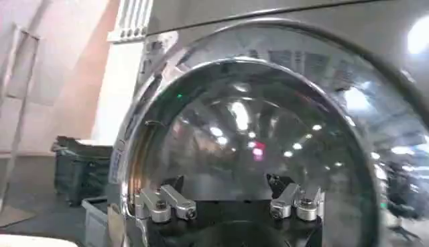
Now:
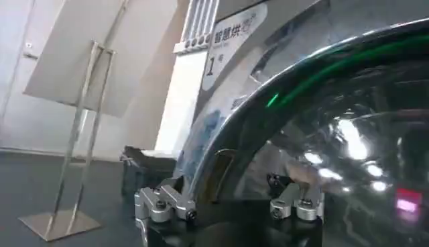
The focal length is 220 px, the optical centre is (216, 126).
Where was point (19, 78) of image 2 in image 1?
out of view
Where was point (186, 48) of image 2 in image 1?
[122, 38]
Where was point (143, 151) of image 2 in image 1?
[78, 140]
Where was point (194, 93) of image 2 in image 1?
[130, 83]
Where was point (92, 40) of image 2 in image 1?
[13, 22]
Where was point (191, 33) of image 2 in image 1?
[126, 22]
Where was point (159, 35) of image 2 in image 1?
[92, 24]
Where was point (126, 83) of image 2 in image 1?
[56, 71]
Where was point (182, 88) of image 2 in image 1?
[118, 78]
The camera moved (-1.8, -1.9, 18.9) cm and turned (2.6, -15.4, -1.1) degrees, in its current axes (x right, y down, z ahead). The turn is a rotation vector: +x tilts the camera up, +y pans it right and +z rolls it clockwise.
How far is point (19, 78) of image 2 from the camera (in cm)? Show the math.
Match in image 1: out of view, so can't triangulate
Depth by eye ~ 233.9 cm
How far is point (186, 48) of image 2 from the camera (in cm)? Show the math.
Match in image 1: (122, 38)
Lens distortion: small
Corrected for the turn = (122, 38) rotated by (-2.6, 15.4, 1.1) degrees = (188, 54)
Shift in y = 54 - 48 = 6 px, too small to triangulate
Depth by eye ~ 174.5 cm
